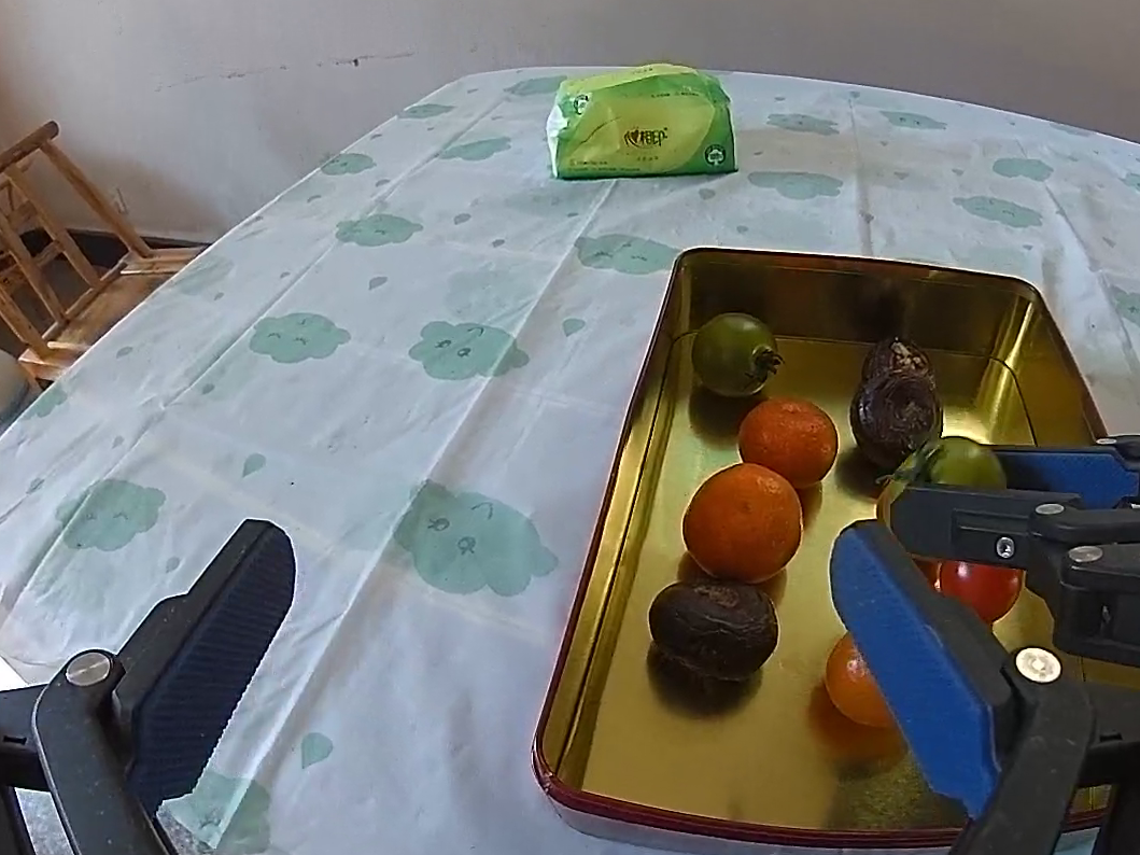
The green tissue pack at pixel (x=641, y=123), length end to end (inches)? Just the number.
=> 5.3
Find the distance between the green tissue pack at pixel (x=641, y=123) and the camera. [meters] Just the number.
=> 0.454
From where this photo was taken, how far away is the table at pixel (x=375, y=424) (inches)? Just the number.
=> 11.6
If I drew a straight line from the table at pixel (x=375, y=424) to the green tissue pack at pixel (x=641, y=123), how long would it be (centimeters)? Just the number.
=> 28.7
